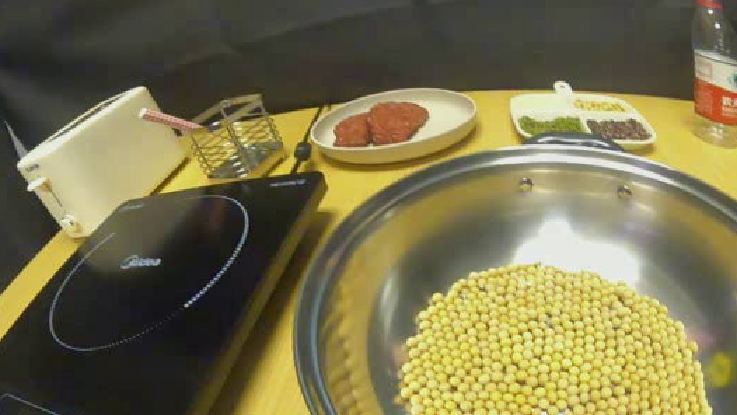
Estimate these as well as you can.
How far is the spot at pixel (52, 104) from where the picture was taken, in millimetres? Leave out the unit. 752
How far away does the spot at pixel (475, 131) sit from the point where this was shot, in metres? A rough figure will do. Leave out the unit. 0.54
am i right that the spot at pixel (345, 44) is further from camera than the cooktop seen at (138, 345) yes
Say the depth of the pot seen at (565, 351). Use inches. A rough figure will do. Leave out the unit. 9
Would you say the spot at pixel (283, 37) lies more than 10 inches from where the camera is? yes
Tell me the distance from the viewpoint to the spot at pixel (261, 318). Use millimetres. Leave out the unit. 327
